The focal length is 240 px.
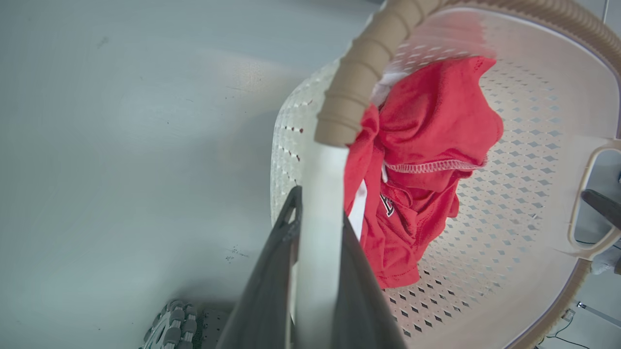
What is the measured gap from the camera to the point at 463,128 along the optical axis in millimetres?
146

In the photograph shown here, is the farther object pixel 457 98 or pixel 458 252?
pixel 458 252

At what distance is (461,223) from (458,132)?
182 millimetres

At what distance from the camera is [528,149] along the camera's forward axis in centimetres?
23.4

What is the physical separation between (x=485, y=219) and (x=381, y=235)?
17.1 cm

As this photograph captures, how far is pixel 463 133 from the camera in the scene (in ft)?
0.48

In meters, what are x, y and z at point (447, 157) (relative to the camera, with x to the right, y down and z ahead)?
(0.088, -0.018, 0.153)

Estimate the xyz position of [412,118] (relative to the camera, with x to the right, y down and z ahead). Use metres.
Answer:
(0.061, -0.041, 0.144)

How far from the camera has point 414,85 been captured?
15.3 centimetres

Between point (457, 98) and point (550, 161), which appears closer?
point (457, 98)

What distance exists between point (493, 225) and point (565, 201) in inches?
2.65

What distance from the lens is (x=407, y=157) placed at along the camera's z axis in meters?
0.15

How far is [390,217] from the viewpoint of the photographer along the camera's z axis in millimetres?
183

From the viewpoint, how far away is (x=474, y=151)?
0.15 meters

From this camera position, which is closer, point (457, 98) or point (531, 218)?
point (457, 98)

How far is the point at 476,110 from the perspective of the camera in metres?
0.15

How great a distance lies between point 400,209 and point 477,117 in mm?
82

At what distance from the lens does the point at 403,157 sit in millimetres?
151

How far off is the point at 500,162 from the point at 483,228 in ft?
0.25

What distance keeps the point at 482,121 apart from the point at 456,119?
2.2 cm

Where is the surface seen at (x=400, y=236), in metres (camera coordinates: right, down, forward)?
(0.073, 0.042, 0.194)
